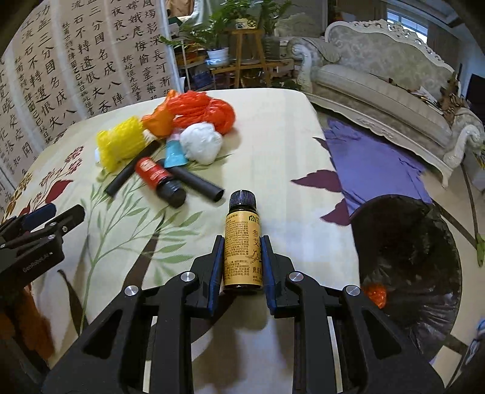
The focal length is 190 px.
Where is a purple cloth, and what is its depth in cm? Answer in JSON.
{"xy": [373, 155], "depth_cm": 109.2}
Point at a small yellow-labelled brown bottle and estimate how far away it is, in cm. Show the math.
Pixel: (242, 242)
Edges: (224, 242), (260, 241)
Apparent size = √((260 - 224)² + (242 - 241)²) = 36 px
Real size ≈ 2.2 cm
Depth = focal length · real size / apparent size = 190 · 2.2 / 36 = 11.6 cm
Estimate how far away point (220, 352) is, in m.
0.08
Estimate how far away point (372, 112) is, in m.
1.11
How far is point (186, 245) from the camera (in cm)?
13.3
